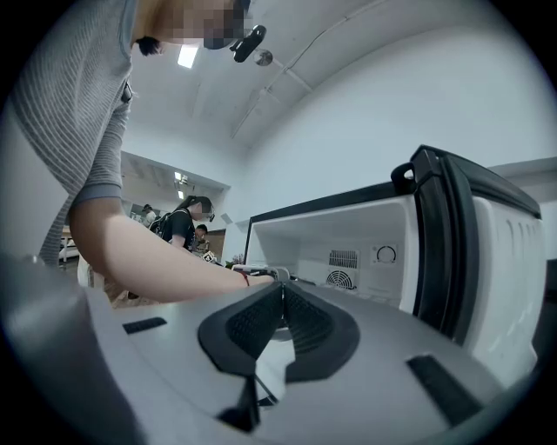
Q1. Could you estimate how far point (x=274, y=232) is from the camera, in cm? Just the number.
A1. 38.9

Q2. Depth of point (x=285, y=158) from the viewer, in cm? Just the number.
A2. 137.4

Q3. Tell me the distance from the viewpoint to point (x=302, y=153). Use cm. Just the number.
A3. 116.2

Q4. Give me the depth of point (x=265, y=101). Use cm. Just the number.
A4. 151.1

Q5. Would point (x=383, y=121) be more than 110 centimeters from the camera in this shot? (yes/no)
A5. No

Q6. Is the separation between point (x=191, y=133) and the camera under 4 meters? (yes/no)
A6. Yes

